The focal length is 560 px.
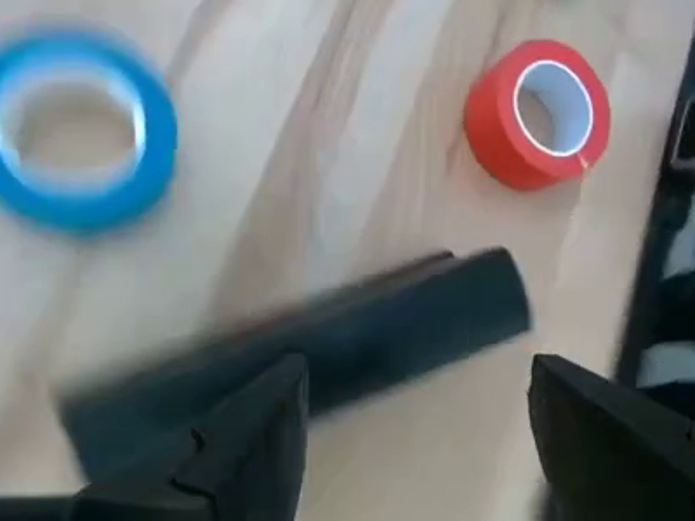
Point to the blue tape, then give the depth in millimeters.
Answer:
(65,125), 195 millimeters

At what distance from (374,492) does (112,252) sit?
129mm

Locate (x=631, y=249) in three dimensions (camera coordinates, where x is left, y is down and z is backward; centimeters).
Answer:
(-13.8, -0.5, -26.7)

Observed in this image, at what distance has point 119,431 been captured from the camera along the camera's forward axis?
0.16 metres

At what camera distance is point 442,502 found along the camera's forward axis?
0.713ft

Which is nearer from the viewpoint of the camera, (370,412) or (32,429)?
(32,429)

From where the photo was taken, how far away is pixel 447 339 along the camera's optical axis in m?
0.18

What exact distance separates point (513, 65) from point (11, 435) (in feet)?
0.75

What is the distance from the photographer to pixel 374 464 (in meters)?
0.21

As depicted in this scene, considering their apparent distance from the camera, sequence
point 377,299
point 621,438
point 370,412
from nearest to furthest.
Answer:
point 621,438 → point 377,299 → point 370,412

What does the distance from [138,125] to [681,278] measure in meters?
0.26

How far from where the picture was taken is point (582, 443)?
3.23 inches

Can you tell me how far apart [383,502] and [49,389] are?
12.4 centimetres

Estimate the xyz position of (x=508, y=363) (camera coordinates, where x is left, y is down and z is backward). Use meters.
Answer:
(-0.068, 0.044, -0.236)

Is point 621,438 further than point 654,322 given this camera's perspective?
No

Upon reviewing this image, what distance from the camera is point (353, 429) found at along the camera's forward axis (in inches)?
8.30

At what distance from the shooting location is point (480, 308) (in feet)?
0.60

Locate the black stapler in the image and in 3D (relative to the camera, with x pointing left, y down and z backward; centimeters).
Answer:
(322, 346), at (0.7, 2.6, -17.2)

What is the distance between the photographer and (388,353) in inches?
6.94
